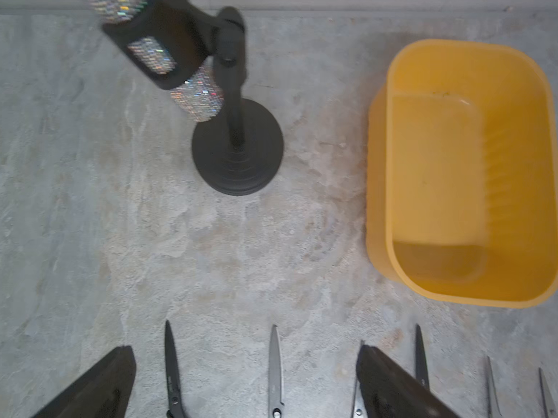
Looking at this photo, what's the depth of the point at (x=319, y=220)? About 29.0 cm from the camera.
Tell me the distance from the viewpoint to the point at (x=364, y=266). I'd estimate 28.9 cm.
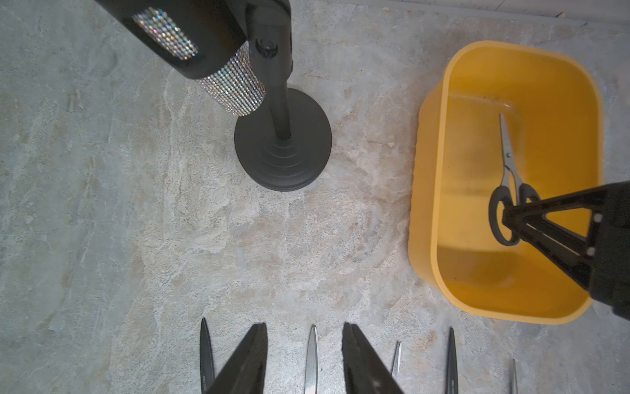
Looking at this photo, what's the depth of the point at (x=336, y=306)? About 24.4 cm from the camera.
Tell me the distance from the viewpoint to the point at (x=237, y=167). I'd estimate 24.9 cm.
